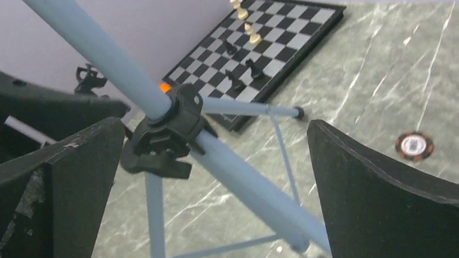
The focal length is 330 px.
> After mirroring the image top-to-bottom, on which side of the gripper, left or right, would the round chip at (414, 143) sit?
Right
> Relative to the round chip at (414, 143), is a rightward gripper move in the camera view a move toward or away from it?
Toward
> If a robot cleared objects in order of distance from the camera, nearest first, would the black clamp knob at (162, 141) be cleared before the round chip at (414, 143)?
Yes
> If the camera's far clipping plane were pulled steadily inward, which of the round chip at (414, 143) or the black clamp knob would get clipped first?
The round chip
